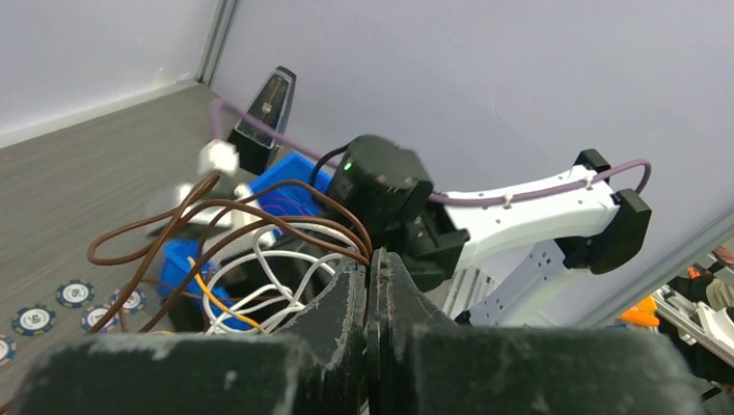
- camera depth of the surface at (256,166): 88 centimeters
- camera distance the surface at (310,84) minus the surface at (9,70): 33 centimeters
- farther object (the surface at (602,378) | the surface at (536,257)): the surface at (536,257)
- est. distance the surface at (536,257) to the surface at (602,378): 57 centimeters
- estimated depth of the surface at (648,21): 69 centimeters
- range to the surface at (27,20): 61 centimeters
- point-to-point distance the surface at (27,20)–the surface at (648,21): 92 centimeters
